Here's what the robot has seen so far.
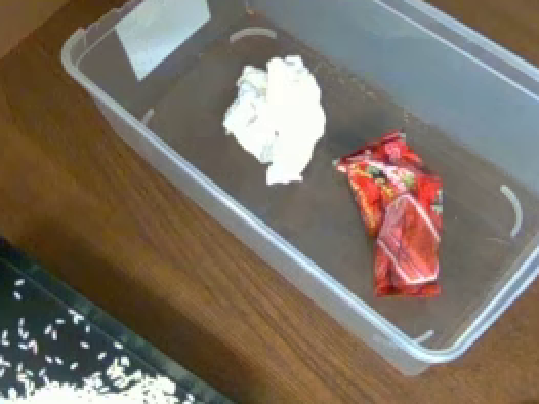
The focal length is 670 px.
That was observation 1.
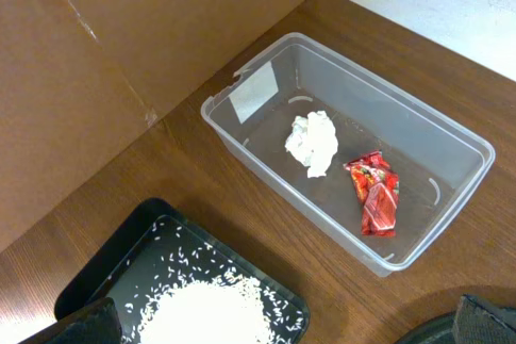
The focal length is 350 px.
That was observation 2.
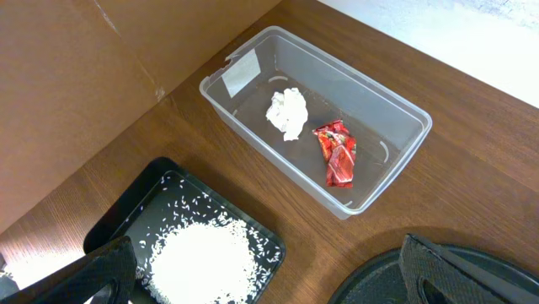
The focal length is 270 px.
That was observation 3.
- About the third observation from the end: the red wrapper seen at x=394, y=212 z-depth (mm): 435
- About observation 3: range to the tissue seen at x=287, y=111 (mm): 484
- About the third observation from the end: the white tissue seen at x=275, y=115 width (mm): 73
